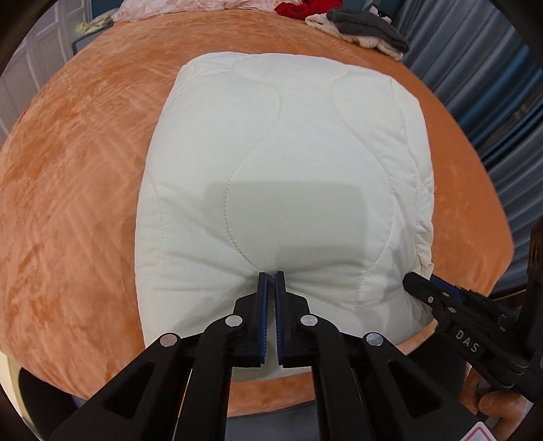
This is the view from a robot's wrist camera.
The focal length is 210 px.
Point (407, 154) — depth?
14.5 centimeters
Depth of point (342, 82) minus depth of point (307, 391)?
-2.3 centimeters
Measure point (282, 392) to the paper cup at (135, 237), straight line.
not in this picture
